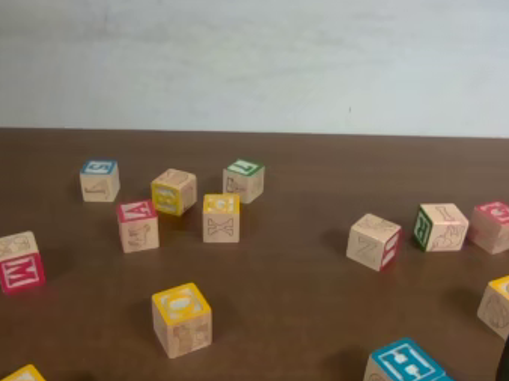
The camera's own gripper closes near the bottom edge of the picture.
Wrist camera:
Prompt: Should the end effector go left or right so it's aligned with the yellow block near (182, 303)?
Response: I'm going with left.

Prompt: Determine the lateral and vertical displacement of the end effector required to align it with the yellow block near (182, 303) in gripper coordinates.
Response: Move 1.1 inches to the left and 4.9 inches down.

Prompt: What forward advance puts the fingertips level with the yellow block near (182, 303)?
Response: That'd be 7.1 inches.

